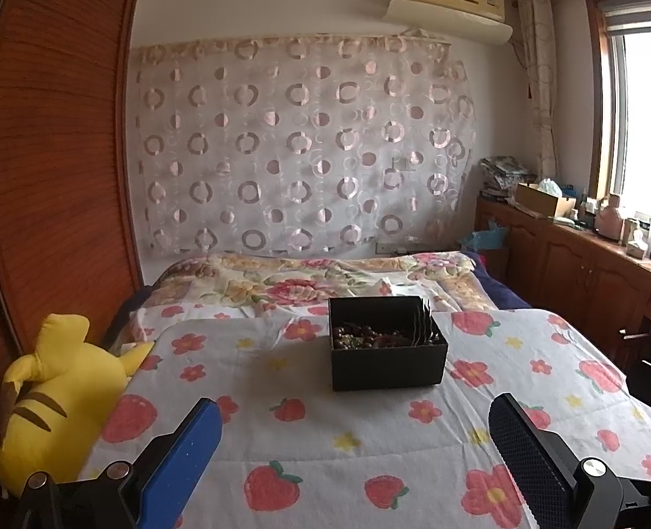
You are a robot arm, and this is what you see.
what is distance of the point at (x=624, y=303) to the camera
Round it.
It's about 39in away.

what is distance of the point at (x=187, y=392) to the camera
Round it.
It's about 14in away.

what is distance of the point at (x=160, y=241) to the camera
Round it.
It's about 83in away.

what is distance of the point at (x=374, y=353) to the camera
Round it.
It's about 13in away.

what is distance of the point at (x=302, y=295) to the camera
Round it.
It's about 48in away.

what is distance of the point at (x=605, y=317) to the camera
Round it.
It's about 43in away.

